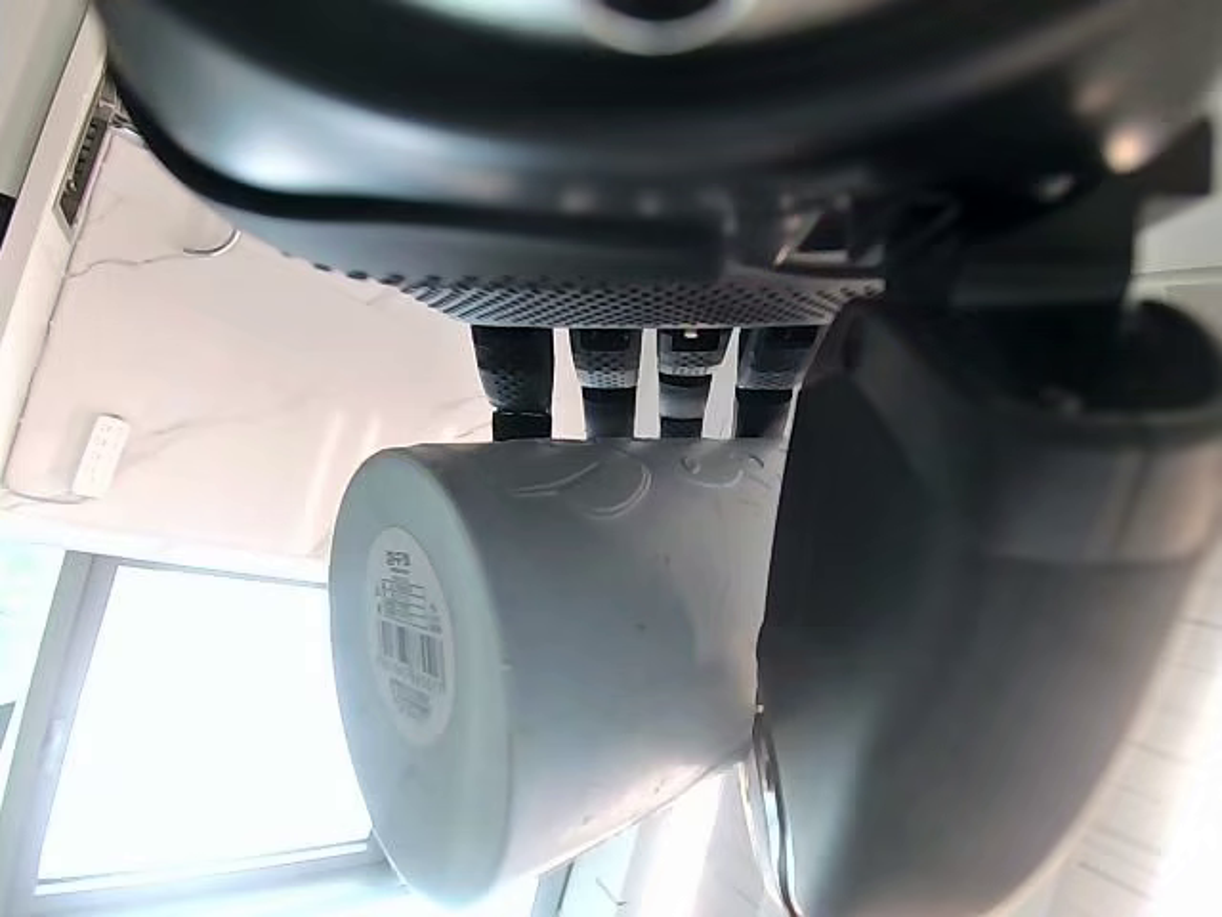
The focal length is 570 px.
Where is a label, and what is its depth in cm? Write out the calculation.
Pixel: (405, 600)
Edge pixels: (404, 529), (416, 743)
Size in the image = √((416 − 404)² + (743 − 529)²) = 214 px
Physical size ≈ 3.1 cm
Depth = focal length × physical size ÷ size in the image = 570 × 3.1 ÷ 214 = 8.3 cm
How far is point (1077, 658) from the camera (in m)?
0.047
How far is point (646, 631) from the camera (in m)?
0.076
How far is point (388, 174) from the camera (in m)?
0.051
